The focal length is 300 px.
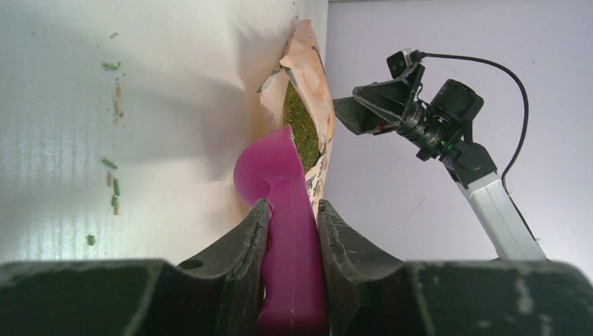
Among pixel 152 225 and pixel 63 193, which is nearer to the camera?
pixel 63 193

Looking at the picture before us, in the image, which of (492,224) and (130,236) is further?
(492,224)

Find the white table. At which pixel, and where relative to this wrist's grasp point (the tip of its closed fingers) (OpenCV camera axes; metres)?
(112, 183), offset (-0.078, -0.011, -0.021)

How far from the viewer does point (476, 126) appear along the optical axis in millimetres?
822

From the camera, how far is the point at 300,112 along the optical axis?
0.312 meters

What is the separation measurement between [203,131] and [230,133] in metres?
0.046

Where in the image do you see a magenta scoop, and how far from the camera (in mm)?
(276, 172), 186 mm

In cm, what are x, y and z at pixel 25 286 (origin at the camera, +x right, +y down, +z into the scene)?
(-3.0, 1.3, 3.2)

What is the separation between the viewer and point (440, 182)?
84.3 centimetres

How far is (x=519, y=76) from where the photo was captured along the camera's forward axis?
2.618ft

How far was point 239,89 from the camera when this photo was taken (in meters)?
0.260

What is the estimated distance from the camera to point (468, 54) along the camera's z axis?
0.816 meters

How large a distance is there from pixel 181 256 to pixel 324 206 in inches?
4.17

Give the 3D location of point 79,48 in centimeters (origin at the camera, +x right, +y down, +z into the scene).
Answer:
(-8.0, -4.4, 10.9)

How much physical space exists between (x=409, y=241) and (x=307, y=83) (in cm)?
71.4

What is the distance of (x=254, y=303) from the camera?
0.081 metres

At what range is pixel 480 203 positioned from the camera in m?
0.495
